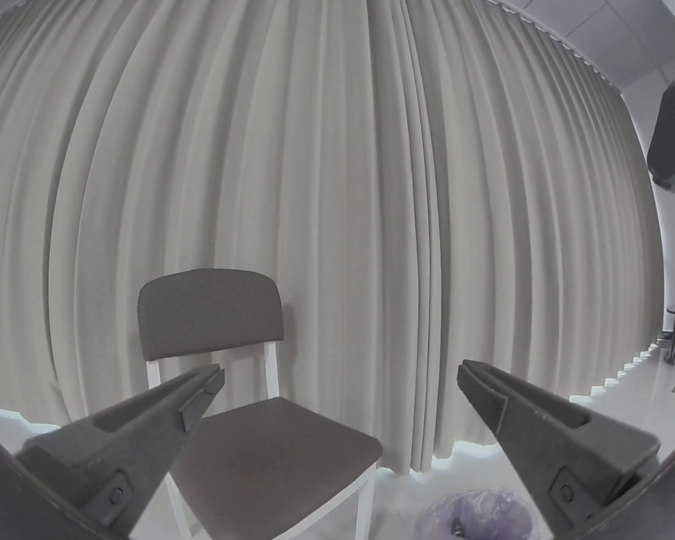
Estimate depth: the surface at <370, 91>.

84.2 centimeters

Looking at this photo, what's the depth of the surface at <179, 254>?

71.1 centimeters

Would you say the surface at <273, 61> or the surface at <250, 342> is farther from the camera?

the surface at <273, 61>

